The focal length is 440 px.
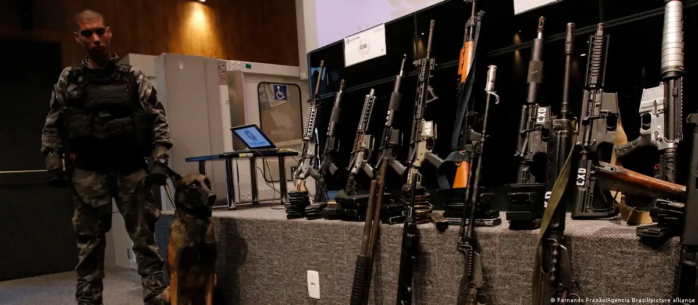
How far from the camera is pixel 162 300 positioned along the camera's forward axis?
2.40 m

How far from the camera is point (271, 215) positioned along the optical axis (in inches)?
105

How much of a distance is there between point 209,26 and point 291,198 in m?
3.69

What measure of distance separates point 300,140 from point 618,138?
3.23 metres

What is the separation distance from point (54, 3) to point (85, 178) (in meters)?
2.82

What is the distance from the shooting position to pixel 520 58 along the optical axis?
8.01ft

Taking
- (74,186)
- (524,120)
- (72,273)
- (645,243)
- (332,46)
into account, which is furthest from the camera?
(72,273)

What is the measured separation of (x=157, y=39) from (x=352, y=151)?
10.6 feet

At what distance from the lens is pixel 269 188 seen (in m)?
4.21

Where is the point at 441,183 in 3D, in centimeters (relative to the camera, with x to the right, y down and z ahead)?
(55, 18, 258)

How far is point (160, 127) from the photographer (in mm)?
2713

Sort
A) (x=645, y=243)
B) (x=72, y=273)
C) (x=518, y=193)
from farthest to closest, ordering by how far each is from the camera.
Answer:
(x=72, y=273)
(x=518, y=193)
(x=645, y=243)

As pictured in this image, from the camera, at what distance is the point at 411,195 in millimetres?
1857

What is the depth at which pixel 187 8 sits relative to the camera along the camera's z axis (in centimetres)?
521

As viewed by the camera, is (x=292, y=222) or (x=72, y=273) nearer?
(x=292, y=222)

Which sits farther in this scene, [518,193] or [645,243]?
[518,193]

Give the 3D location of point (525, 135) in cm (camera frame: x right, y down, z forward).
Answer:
(82, -8, 203)

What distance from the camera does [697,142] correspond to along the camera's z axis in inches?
45.3

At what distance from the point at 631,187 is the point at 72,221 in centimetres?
274

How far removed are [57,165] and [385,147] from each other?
1.90 metres

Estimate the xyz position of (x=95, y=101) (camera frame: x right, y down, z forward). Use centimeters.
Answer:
(-146, -29, 253)

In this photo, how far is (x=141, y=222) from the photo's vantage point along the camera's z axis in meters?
2.62

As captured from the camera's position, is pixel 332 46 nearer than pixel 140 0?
Yes
